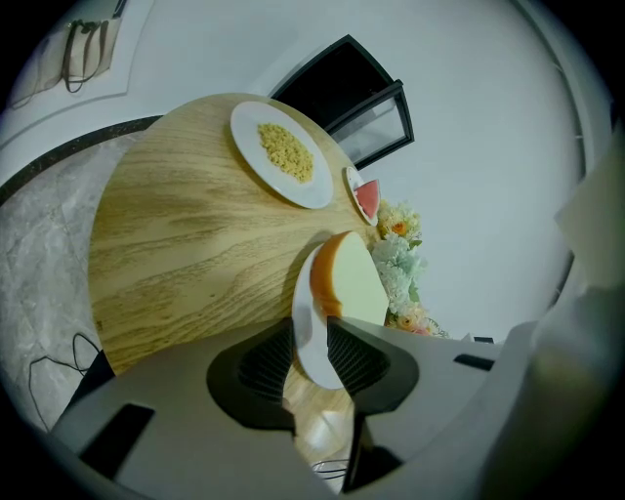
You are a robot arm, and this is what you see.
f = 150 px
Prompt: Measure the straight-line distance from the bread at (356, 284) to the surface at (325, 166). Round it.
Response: around 7 in

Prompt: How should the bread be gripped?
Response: Close the jaws gently on its sides so the soft loaf isn't squashed.

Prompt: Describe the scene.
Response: A gripper reaches over a light wooden table holding a thick piece of bread, a white plate of small yellow pieces and a small dish with a pink wedge. Pale flowers and a dark open frame or box sit near the table's edge. The wall behind is white, and the floor is grey.

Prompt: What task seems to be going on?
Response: The gripper seems to be picking up or placing a piece of bread at a plate.

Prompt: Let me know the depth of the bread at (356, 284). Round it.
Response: around 5 in

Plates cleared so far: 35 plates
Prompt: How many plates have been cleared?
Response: 35 plates

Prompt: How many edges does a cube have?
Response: 12 edges

